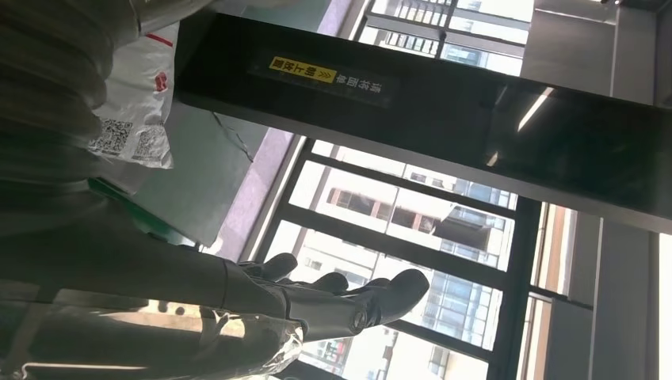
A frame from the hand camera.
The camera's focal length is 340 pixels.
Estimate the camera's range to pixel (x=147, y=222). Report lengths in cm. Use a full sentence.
The range from the camera to pixel (x=147, y=222) is 55.9 cm.

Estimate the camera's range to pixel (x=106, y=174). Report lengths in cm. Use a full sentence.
The range from the camera to pixel (x=106, y=174) is 40.9 cm.

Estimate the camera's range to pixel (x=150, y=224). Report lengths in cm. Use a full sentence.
The range from the camera to pixel (x=150, y=224) is 56.6 cm.

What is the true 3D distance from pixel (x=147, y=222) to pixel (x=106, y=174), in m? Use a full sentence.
A straight line from pixel (x=147, y=222) to pixel (x=106, y=174) would be 0.168 m long.

